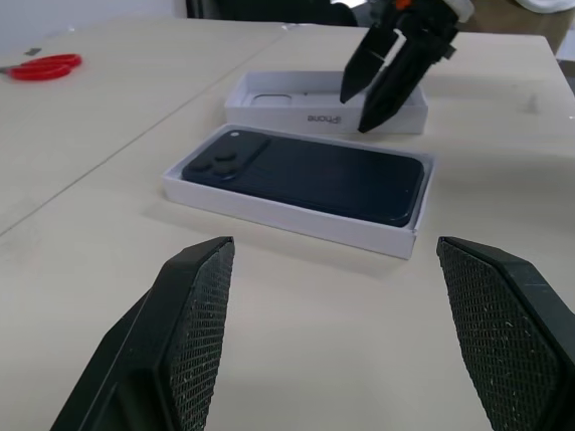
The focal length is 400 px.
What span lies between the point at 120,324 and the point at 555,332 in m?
0.070

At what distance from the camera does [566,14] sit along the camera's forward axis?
0.938m

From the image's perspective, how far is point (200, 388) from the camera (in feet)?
0.240

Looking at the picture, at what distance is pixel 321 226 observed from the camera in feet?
0.787

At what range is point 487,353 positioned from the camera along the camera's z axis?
77 millimetres

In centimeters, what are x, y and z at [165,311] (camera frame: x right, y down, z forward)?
(-2.0, 1.6, 6.7)

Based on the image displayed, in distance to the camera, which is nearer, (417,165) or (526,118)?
(417,165)

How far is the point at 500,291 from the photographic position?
0.238 ft

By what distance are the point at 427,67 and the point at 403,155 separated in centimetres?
6.7

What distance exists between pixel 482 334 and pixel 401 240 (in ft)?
0.471

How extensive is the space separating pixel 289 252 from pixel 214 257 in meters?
0.155

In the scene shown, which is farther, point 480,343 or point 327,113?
point 327,113

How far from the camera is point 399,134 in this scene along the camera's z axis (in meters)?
0.351

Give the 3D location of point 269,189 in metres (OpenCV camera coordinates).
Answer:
(-0.011, -0.016, 0.252)

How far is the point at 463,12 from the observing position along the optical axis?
262mm

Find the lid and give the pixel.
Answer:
(280, 89)

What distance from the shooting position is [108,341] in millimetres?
64

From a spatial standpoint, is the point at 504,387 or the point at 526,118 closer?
the point at 504,387
